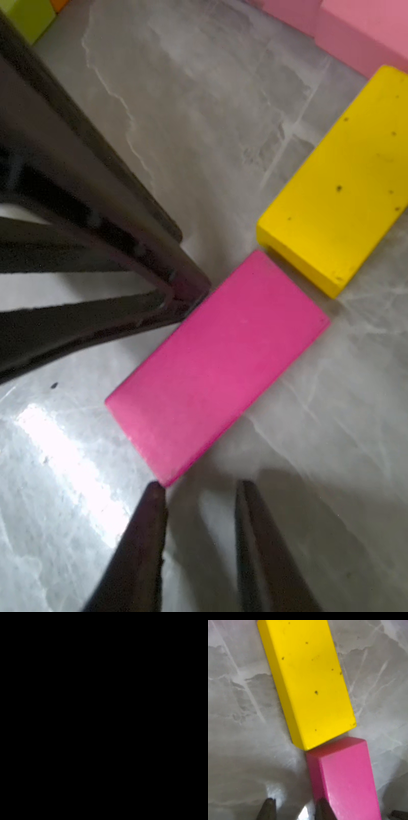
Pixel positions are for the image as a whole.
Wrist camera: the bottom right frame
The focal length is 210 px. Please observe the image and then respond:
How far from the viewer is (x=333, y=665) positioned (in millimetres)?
98

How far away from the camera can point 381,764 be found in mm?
132

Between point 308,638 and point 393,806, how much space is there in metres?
0.108

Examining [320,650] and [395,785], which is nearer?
[320,650]

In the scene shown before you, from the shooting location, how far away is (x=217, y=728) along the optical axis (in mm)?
91

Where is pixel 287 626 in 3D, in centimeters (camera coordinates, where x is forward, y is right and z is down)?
(8.7, -0.9, -3.9)

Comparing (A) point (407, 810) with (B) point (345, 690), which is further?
(A) point (407, 810)

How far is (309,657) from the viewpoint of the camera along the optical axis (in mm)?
92

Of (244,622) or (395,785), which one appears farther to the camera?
(395,785)

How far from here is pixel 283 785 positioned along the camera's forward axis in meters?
0.105

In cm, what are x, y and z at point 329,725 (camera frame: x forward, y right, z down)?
(9.8, 1.0, 0.2)

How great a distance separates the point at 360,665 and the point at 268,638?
0.060m

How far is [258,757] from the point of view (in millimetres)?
99

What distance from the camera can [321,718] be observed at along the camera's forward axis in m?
0.096

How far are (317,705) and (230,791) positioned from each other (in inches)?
2.08

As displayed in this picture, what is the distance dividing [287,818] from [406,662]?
0.377ft

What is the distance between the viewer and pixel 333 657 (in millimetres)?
97
